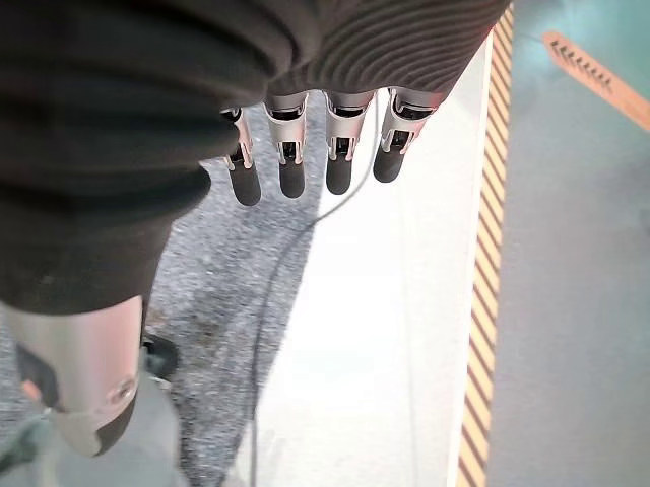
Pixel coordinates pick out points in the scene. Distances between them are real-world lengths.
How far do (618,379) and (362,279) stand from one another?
0.81 m

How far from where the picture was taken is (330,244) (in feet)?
2.15

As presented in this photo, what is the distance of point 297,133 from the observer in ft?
0.46

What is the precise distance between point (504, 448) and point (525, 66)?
111.5 centimetres

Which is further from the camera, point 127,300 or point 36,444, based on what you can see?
point 36,444

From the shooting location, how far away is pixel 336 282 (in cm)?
64.6

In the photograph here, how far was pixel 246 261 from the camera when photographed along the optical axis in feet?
1.88

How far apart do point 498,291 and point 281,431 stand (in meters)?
0.60

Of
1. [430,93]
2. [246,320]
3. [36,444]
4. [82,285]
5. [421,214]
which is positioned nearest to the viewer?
[82,285]

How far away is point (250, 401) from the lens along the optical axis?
0.54m

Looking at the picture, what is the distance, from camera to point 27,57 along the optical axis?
39 millimetres

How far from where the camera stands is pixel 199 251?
545 millimetres

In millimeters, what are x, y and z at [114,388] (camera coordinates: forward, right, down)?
(73, -45, 29)

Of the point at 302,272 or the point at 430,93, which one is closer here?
the point at 430,93

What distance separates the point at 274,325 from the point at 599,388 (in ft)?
2.93

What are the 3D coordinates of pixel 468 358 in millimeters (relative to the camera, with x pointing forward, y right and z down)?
(728, 352, 218)

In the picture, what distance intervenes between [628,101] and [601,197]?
529 millimetres

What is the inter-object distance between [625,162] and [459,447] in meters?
1.15

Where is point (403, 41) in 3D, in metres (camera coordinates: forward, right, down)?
(0.075, 0.021, -0.051)

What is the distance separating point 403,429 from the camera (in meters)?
0.65

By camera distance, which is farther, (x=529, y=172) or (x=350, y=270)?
(x=529, y=172)

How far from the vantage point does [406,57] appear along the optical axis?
81 mm

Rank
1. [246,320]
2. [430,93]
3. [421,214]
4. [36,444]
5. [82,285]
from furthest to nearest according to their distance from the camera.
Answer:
[421,214] > [246,320] > [36,444] > [430,93] > [82,285]
